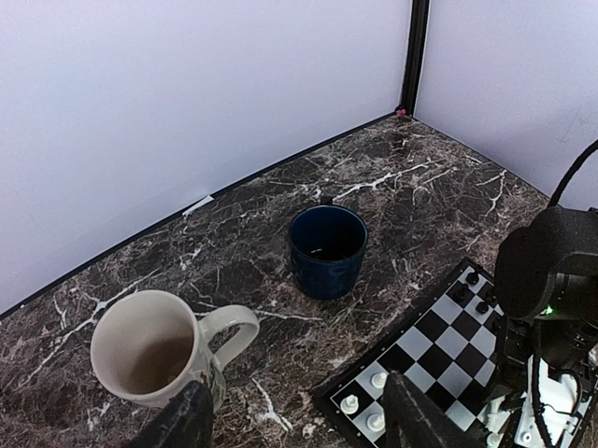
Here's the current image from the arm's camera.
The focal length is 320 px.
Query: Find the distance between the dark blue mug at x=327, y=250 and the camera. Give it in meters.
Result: 0.42
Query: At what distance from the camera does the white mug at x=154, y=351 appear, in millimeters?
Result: 281
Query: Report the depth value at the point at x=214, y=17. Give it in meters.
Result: 0.38
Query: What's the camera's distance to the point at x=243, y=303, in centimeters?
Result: 39
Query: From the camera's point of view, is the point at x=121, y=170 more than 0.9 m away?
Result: no
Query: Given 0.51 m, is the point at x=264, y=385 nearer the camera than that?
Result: yes
